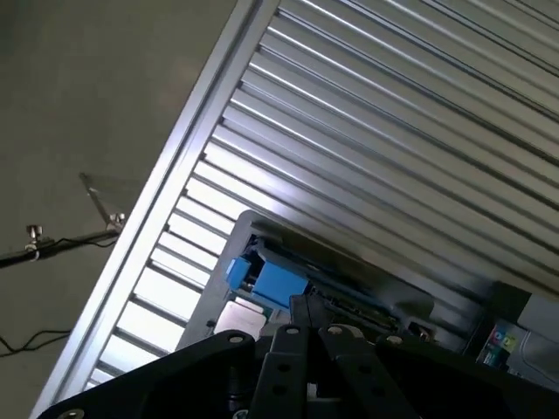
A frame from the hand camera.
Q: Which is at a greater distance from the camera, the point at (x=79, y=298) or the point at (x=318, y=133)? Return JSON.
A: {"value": "point at (x=79, y=298)"}
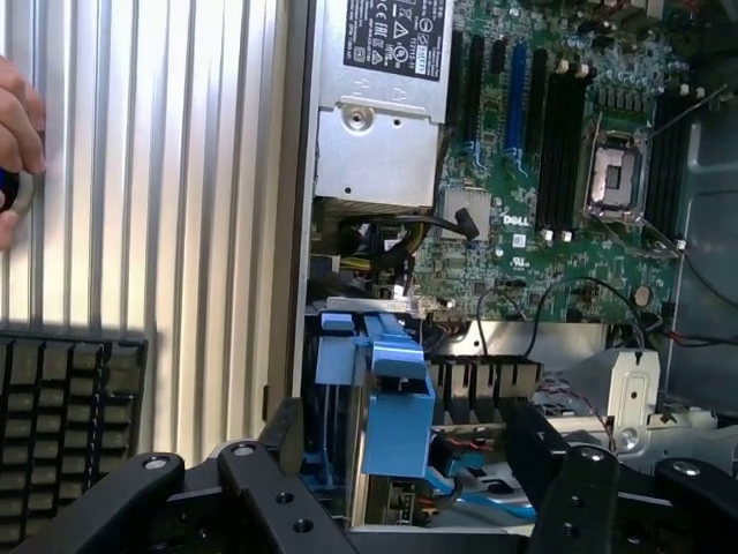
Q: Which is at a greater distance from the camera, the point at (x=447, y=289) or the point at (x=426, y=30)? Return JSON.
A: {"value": "point at (x=447, y=289)"}
